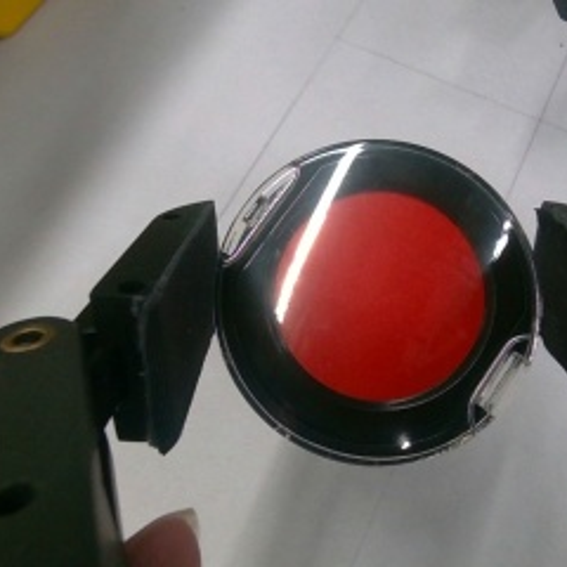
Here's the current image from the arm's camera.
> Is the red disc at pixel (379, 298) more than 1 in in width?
Yes
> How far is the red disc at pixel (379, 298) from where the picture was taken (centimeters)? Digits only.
9.1
